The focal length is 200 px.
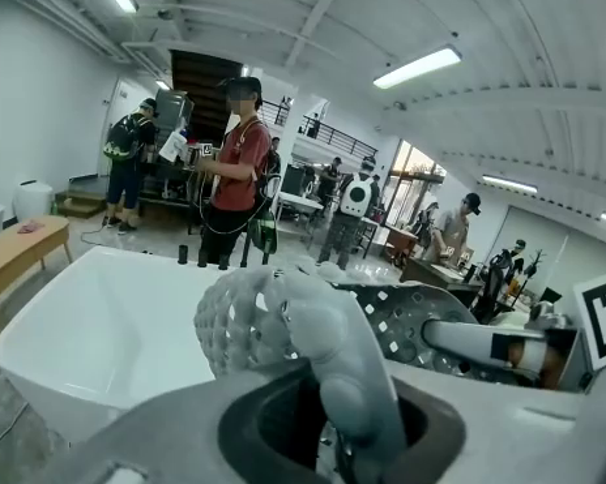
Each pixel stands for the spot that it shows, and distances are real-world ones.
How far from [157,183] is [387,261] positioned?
14.059ft

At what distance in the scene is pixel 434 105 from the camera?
2.031 m

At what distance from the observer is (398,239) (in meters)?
3.898

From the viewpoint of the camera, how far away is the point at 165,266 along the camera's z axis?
845mm

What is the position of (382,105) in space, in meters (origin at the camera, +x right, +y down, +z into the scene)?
(1.262, -2.382, 2.860)

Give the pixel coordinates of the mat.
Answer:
(237, 324)

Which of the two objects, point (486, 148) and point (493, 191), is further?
point (493, 191)

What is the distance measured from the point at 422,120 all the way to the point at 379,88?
97.9 centimetres

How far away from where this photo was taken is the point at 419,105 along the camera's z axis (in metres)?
2.263

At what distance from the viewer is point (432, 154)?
355.6 centimetres

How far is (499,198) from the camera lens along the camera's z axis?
361.4 centimetres

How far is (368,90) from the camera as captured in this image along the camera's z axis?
2577 millimetres

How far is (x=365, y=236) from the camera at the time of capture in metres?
3.859

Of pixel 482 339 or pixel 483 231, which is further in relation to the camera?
pixel 483 231

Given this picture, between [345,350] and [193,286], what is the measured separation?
918 mm

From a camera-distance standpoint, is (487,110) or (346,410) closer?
(346,410)

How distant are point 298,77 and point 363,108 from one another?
117.6cm

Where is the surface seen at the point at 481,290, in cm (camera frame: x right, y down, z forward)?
(171.9, 45.0, 141.6)
